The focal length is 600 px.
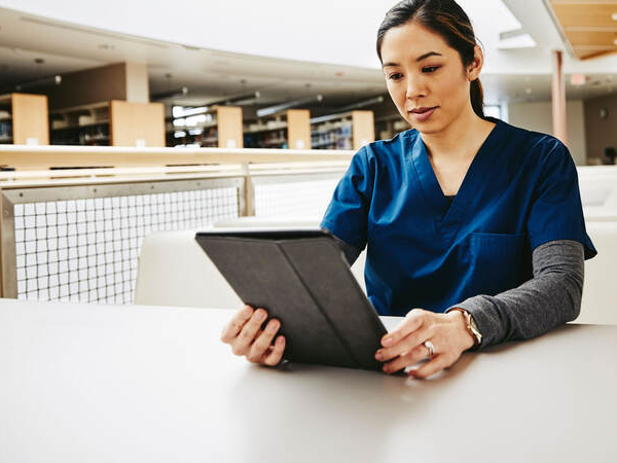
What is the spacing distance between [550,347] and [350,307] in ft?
0.93

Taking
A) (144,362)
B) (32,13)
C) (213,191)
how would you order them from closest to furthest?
(144,362)
(213,191)
(32,13)

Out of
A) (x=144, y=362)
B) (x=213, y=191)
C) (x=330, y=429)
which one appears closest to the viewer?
(x=330, y=429)

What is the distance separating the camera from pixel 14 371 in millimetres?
734

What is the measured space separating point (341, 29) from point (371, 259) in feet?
35.7

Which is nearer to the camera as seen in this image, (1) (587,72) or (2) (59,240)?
(2) (59,240)

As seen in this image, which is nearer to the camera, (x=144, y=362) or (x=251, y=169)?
(x=144, y=362)

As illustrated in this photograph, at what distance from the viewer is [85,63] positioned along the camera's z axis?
10081 millimetres

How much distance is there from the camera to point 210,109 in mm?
12531

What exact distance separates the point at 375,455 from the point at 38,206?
146cm

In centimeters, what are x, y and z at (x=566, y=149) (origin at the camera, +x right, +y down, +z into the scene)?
(47, -15, 110)

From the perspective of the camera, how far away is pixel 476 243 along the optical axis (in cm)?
106

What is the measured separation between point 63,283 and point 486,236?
48.8 inches

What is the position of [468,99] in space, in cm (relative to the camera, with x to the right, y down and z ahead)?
(31, -25, 116)

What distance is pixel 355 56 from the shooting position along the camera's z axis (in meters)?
11.4

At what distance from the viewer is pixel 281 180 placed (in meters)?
2.88

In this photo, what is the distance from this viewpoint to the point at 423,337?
26.5 inches

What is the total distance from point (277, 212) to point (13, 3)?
18.0 ft

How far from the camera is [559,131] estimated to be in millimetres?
11746

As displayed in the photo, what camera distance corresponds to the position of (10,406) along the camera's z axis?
0.62m

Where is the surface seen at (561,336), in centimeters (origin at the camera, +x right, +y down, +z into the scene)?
(33, 14, 79)

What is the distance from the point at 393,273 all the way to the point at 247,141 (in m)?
14.4

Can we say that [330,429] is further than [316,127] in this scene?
No
